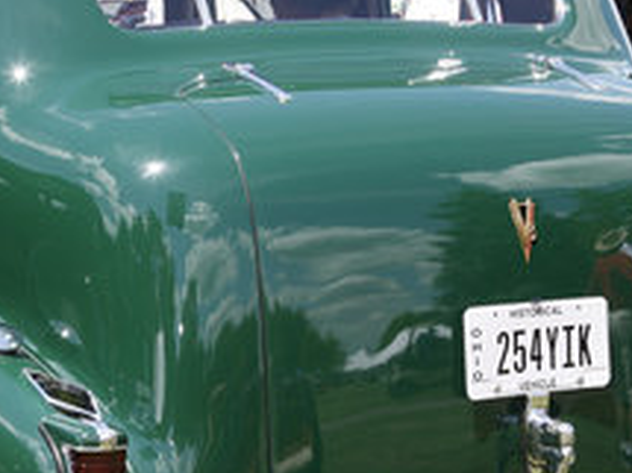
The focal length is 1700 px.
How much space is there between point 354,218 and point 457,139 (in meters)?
0.31

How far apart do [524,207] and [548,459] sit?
1.58 ft

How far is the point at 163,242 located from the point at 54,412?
361 millimetres

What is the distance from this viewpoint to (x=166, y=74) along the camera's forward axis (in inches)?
138

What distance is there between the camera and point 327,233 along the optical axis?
3106mm

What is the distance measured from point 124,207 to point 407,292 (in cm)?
54

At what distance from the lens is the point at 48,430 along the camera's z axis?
9.43ft

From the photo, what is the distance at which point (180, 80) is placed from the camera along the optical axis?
137 inches

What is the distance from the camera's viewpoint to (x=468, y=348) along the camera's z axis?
3207 millimetres

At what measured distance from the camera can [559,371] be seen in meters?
3.30

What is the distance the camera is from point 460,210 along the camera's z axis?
323 centimetres

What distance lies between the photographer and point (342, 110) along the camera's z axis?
3.30 m

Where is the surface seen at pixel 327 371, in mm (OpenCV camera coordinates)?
(21, 245, 3078)

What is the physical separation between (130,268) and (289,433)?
411 millimetres

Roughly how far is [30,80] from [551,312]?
1123 mm

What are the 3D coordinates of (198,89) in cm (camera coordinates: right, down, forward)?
(-24, -30, 343)

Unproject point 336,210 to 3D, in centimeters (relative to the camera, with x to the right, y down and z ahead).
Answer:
(4, -5, 312)

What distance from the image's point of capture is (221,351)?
2998mm
